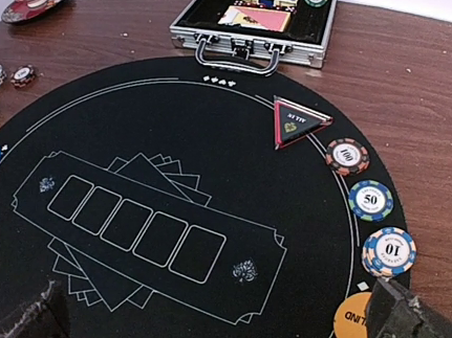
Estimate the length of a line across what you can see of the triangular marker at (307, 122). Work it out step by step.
Physical size ≈ 5.8 cm
Endpoints: (275, 122), (330, 122)
Size in pixels = 330 − 275 = 55 px
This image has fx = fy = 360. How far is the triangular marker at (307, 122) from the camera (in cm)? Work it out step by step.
Distance = focal length × physical size ÷ size in pixels = 360 × 5.8 ÷ 55 = 38.0 cm
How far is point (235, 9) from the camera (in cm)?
49.5
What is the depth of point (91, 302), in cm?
25.1
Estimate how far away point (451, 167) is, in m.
0.300
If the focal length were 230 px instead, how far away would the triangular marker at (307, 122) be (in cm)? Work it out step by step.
Distance = focal length × physical size ÷ size in pixels = 230 × 5.8 ÷ 55 = 24.3 cm
